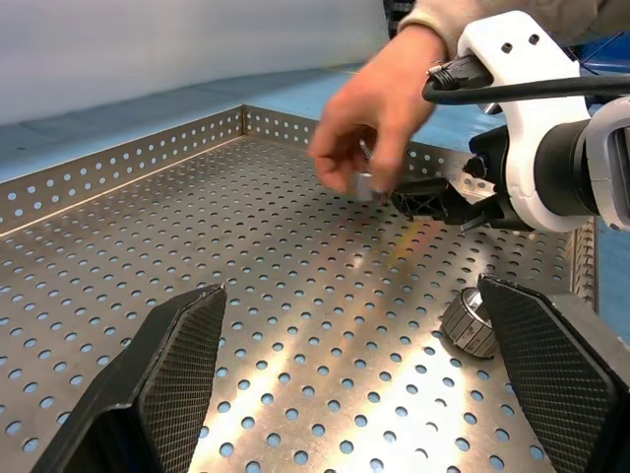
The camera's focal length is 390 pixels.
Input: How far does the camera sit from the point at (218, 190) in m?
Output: Approximately 0.371 metres.
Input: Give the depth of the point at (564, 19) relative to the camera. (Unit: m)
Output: It's 0.261 metres away.
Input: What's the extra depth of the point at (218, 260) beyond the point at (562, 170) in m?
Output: About 0.100 metres further away.
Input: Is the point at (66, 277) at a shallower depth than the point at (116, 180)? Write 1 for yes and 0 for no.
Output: 1
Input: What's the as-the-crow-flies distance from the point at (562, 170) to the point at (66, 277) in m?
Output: Around 0.302 metres.
